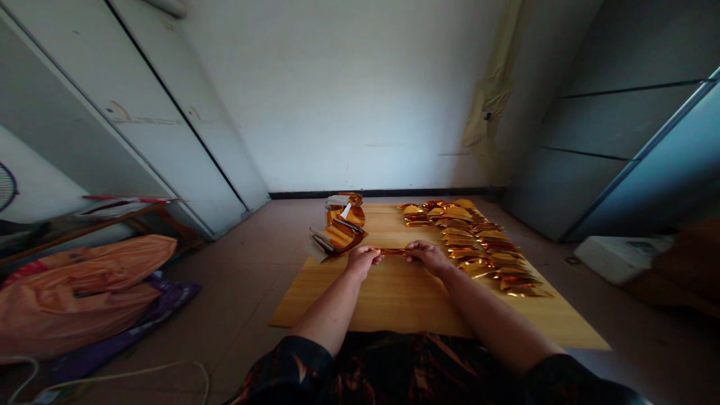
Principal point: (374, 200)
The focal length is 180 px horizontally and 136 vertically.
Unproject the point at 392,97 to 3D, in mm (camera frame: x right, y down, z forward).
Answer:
(143, -1063, 1382)

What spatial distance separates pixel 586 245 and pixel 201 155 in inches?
104.89

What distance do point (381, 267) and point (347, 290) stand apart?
0.479 feet

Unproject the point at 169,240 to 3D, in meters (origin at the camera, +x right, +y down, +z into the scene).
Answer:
(-1.155, 0.302, 0.998)

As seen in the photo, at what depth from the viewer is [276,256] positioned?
47.31 inches

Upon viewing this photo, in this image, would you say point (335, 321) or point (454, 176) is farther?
point (454, 176)

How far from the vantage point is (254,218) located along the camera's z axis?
5.795ft

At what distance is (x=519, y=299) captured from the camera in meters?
0.373

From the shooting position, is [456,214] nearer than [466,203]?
Yes

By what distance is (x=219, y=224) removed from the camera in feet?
4.807

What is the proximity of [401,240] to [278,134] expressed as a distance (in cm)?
171.2

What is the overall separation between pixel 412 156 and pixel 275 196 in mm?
1640

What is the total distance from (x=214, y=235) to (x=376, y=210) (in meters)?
1.511

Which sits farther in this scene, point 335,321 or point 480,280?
point 480,280

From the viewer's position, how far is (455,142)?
157.8 centimetres

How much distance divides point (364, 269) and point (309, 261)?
195mm

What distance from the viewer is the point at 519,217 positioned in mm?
1502

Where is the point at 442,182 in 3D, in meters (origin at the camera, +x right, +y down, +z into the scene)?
(0.739, -0.247, 1.916)

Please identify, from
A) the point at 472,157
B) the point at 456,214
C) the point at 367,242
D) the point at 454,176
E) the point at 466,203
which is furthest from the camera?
the point at 454,176

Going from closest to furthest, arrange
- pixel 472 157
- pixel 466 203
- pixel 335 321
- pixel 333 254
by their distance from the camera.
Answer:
pixel 335 321 → pixel 333 254 → pixel 466 203 → pixel 472 157

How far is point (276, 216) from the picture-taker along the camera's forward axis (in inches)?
68.49

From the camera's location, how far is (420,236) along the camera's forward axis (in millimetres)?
578

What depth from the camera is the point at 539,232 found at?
1.334 meters
